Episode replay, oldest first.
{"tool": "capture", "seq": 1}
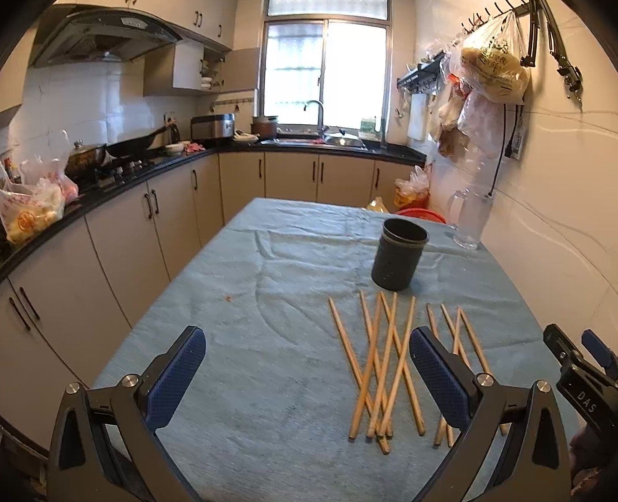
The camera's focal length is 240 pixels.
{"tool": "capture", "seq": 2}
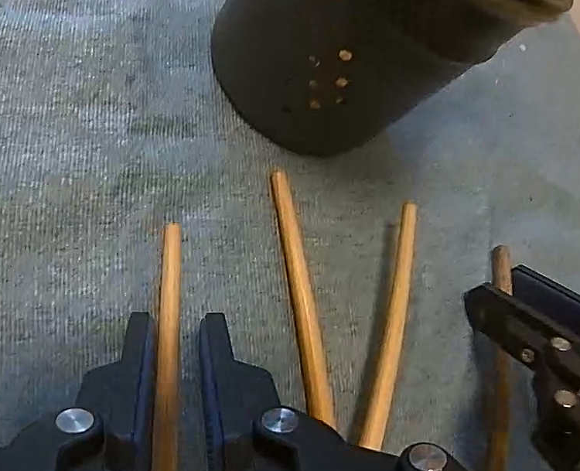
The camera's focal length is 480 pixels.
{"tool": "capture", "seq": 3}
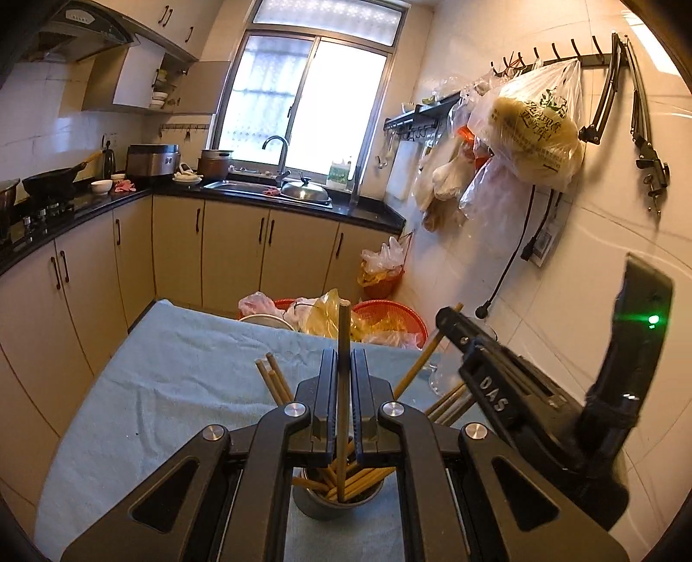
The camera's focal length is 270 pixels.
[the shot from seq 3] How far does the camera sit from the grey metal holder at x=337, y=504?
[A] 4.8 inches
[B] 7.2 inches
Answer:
B
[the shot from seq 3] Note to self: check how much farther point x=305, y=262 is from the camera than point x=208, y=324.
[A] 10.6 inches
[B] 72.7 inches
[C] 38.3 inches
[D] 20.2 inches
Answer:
C
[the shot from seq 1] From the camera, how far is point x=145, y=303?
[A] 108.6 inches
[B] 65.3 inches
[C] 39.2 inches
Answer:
C
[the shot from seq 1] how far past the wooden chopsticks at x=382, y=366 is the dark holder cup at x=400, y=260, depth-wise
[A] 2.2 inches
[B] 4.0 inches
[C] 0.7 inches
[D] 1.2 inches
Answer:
B
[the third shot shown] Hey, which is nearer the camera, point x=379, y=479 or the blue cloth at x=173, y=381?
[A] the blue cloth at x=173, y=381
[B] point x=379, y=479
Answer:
B
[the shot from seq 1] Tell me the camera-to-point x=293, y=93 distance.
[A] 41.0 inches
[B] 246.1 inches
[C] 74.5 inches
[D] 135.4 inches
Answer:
C
